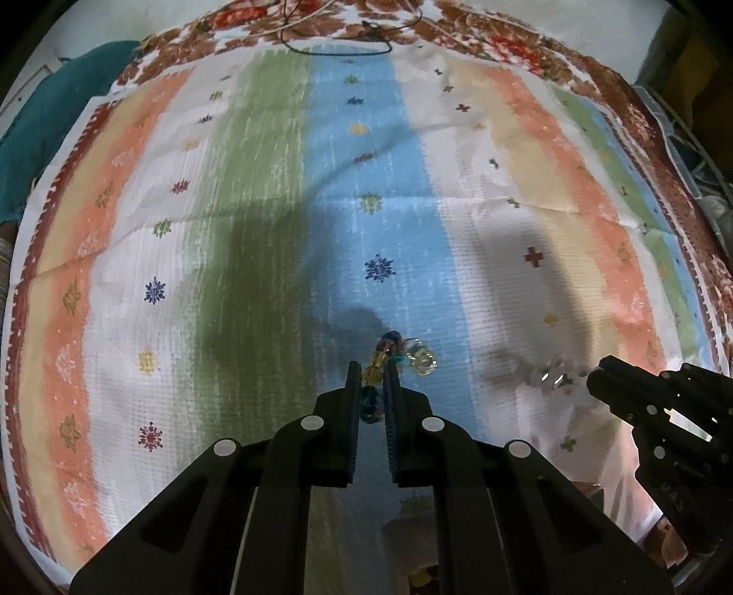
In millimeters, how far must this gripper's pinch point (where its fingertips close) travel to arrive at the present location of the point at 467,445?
69

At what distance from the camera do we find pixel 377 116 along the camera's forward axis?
27.0 centimetres

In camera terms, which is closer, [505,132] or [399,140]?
[399,140]

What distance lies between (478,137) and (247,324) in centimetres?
31.1

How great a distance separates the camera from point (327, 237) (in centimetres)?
21.2

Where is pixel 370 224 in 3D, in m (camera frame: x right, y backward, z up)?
(-0.001, -0.219, 0.062)

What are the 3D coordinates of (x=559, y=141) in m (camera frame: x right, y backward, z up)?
(0.295, -0.315, 0.252)

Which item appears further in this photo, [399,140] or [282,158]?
[399,140]

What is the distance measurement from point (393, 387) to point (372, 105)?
1.041 feet

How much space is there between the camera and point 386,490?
0.514ft

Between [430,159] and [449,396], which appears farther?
[430,159]

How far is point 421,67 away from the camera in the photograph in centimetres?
32.6

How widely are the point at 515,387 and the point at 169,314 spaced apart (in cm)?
27.0

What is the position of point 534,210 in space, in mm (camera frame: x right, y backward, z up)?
(168, -244, 94)

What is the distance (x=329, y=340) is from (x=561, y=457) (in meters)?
0.22

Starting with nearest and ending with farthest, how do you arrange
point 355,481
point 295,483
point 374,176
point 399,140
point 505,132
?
point 295,483 → point 355,481 → point 374,176 → point 399,140 → point 505,132

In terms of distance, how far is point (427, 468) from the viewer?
65 mm

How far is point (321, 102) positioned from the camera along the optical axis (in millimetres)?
270

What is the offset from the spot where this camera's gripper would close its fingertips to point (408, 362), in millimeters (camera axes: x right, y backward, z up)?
(26, -58, -7)

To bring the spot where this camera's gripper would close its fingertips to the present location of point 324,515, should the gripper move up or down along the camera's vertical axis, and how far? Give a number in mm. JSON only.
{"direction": "down", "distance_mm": 103}

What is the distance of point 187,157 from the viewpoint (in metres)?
0.23

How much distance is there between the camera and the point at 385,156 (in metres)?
0.24

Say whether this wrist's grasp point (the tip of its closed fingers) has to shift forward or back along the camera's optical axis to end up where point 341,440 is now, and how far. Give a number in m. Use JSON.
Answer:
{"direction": "back", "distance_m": 0.055}

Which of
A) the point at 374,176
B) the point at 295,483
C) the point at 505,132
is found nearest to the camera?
the point at 295,483

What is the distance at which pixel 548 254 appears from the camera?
0.23m

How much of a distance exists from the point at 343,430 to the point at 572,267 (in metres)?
0.27

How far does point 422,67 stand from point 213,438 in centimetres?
52.8
